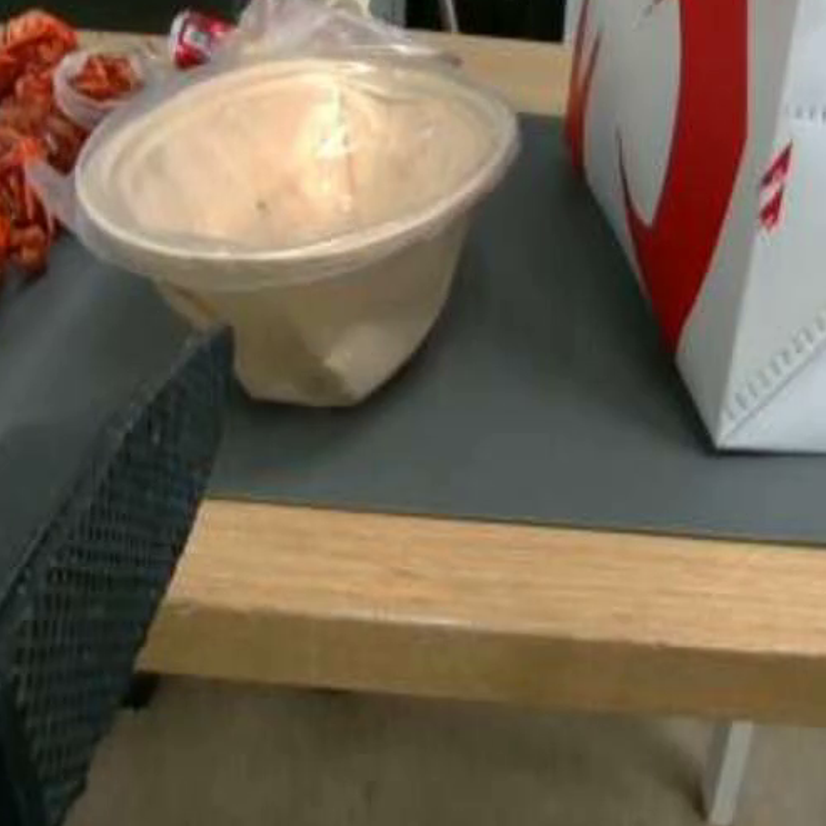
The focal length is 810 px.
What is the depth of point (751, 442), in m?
0.286
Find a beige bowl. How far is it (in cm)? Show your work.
Location: (293, 198)
Edges: (197, 84), (440, 307)
Size in pixels = √((440 - 197)² + (307 - 84)²) = 330 px
True size ≈ 13.9 cm
Depth = focal length × true size / size in pixels = 810 × 13.9 / 330 = 34.1 cm
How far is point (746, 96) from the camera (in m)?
0.264
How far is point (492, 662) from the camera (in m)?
0.229
